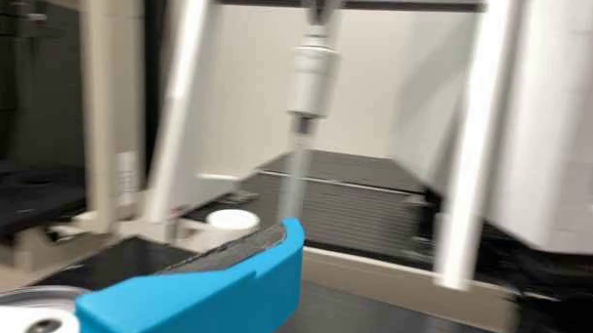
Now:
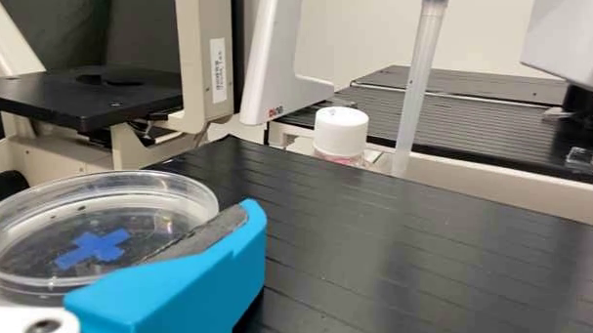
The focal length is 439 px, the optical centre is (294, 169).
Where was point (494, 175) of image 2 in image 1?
[359, 263]
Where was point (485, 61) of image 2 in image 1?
[371, 145]
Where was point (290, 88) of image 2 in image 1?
[193, 188]
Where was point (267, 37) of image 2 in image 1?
[171, 149]
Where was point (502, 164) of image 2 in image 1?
[365, 254]
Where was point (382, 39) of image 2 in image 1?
[284, 123]
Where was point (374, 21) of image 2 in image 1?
[277, 107]
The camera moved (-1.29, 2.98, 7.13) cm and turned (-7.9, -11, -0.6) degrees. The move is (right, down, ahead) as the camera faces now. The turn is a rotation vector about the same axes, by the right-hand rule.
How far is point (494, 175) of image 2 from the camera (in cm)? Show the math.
Same point in image 1: (359, 263)
Lens distortion: small
Without the rotation = (359, 263) rotated by (7.9, 11, 0.6) degrees = (446, 205)
Parallax in x = 446 - 494 = -48 px
Pixels from centre = 446 - 294 = 152 px
Depth = (focal length × move right - pixels from centre × move ahead) / parallax = (439 × (-1.29) - 152 × 7.13) / (-48) = (-566.31 - 1083.76) / (-48) = -1650.07 / (-48) = 34.4 cm
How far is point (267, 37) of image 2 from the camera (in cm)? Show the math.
Same point in image 1: (171, 149)
Lens distortion: small
Without the rotation = (171, 149) rotated by (7.9, 11, 0.6) degrees = (258, 88)
Parallax in y = 88 - 37 = 51 px
Pixels from centre = 88 - 169 = -81 px
Depth = (focal length × move down - pixels from centre × move ahead) / parallax = (439 × 2.98 - (-81) × 7.13) / 51 = (1308.22 - (-577.53)) / 51 = 1885.75 / 51 = 37.0 cm
